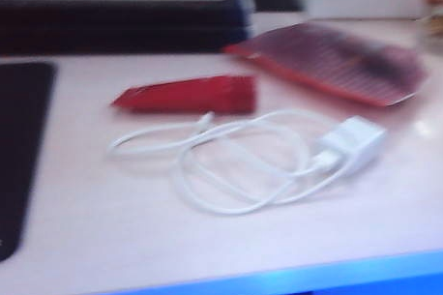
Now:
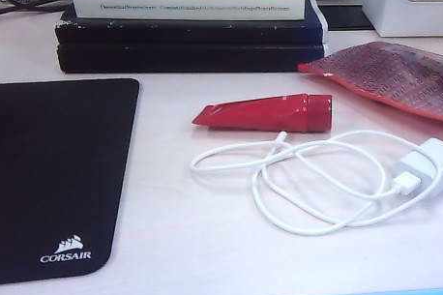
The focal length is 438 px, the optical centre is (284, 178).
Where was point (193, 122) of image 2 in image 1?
[113, 105]
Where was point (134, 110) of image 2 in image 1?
[49, 94]
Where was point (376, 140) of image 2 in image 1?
[302, 120]
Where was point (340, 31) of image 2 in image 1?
[270, 12]
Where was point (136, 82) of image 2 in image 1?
[49, 66]
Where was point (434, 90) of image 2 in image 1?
[356, 71]
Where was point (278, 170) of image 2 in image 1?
[202, 152]
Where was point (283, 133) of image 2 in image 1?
[207, 115]
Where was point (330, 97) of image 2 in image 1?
[252, 78]
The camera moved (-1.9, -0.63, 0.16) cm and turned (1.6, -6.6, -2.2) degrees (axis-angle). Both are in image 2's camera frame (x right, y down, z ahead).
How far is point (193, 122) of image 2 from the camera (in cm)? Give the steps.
Match in image 1: (113, 105)
Lens distortion: small
Corrected for the turn = (113, 105) rotated by (-1.6, 6.6, 2.2) degrees = (172, 115)
Disparity in x = 172 − 193 = -21 px
Pixels from centre = 172 − 284 = -112 px
Depth = (focal length × move right − pixels from centre × move ahead) ÷ disparity = (438 × (-1.9) − (-112) × 0.16) ÷ (-21) = (-832.2 − (-17.92)) ÷ (-21) = -814.28 ÷ (-21) = 38.8 cm
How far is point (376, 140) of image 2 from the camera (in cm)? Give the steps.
Match in image 1: (302, 120)
Lens distortion: small
Corrected for the turn = (302, 120) rotated by (-1.6, 6.6, 2.2) degrees = (355, 134)
Disparity in x = 355 − 376 = -21 px
Pixels from centre = 355 − 284 = 71 px
Depth = (focal length × move right − pixels from centre × move ahead) ÷ disparity = (438 × (-1.9) − 71 × 0.16) ÷ (-21) = (-832.2 − 11.36) ÷ (-21) = -843.56 ÷ (-21) = 40.2 cm
